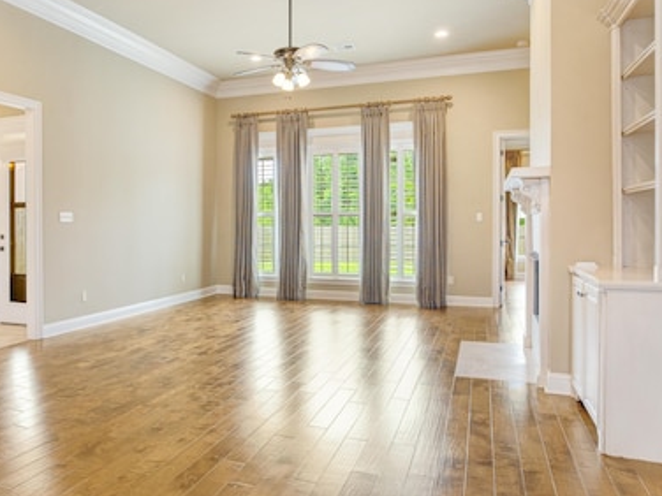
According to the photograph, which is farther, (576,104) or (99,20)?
(99,20)

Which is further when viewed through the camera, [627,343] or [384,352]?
[384,352]

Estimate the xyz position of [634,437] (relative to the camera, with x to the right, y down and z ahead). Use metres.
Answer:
(1.51, 0.95, 2.97)

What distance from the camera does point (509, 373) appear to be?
4.53 meters

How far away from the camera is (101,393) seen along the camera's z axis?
3726mm

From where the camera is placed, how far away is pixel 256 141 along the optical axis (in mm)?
8668

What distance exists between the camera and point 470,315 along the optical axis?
7.27 metres

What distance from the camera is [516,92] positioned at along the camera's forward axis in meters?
7.80

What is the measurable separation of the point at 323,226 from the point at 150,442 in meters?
5.92

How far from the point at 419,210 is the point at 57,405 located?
5.73m

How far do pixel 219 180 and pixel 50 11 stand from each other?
4.09m

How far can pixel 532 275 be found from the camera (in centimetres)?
514

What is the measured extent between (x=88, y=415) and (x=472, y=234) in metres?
6.02

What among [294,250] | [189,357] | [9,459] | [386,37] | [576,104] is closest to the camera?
[9,459]

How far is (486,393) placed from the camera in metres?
3.99

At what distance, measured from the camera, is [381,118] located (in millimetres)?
8058

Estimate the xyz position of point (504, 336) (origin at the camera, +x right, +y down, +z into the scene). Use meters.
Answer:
(1.79, 0.93, 6.00)

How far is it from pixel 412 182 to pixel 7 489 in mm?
6882

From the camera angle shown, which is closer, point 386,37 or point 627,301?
point 627,301

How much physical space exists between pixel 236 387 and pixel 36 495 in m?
1.77

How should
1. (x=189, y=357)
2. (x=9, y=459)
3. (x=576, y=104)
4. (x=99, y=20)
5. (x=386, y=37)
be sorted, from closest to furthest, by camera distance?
1. (x=9, y=459)
2. (x=576, y=104)
3. (x=189, y=357)
4. (x=99, y=20)
5. (x=386, y=37)

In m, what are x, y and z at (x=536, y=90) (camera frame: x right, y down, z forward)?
(1.89, -1.48, 5.26)

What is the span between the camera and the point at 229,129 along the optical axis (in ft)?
29.2
